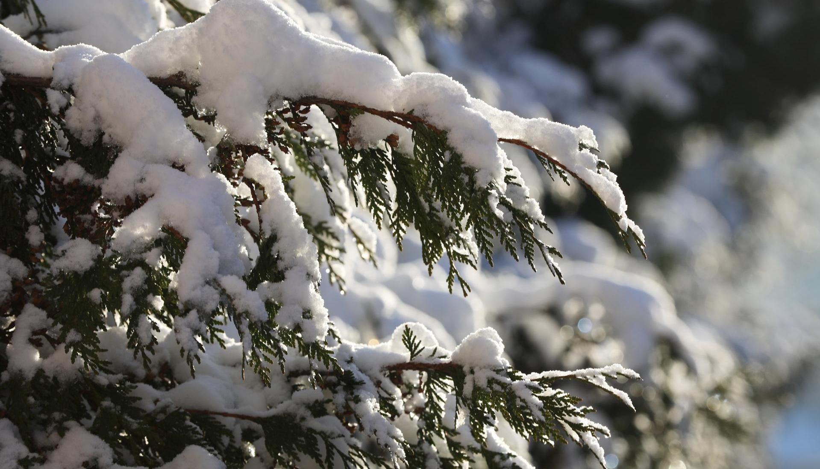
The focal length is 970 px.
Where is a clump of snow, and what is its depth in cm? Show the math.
Pixel: (21, 343)
Opposite edges: (20, 372), (32, 305)
Size in pixels = √((32 - 20)² + (372 - 305)²) = 68 px
Actual size ≈ 4.6 cm
Depth = focal length × actual size / size in pixels = 970 × 4.6 / 68 = 65.6 cm
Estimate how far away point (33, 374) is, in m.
0.649
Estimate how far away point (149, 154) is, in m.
0.571
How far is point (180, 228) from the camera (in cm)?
55.3
